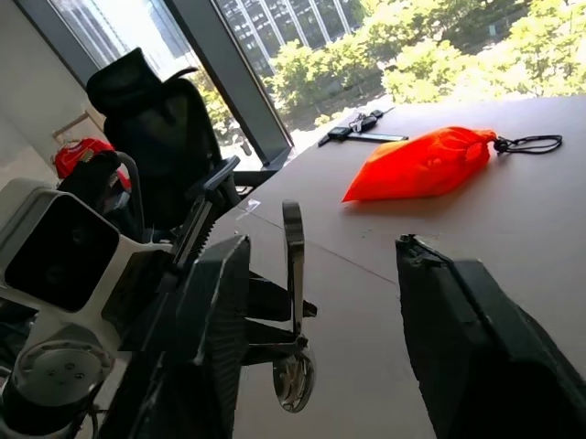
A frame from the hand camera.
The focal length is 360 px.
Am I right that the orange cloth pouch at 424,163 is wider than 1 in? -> yes
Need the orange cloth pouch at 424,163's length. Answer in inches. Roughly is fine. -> 7 in
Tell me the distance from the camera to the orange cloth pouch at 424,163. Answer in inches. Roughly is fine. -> 18 in
